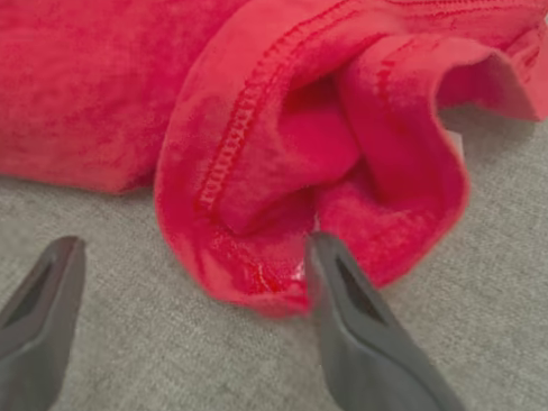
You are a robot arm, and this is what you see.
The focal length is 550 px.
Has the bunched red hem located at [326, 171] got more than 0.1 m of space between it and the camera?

yep

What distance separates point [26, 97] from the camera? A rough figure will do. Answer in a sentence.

I'd estimate 0.13 m.

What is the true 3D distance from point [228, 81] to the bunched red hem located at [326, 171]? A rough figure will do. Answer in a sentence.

That's roughly 0.03 m.

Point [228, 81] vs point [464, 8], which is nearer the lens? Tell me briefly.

Point [228, 81].

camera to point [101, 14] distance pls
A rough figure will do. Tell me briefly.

About 0.13 m.

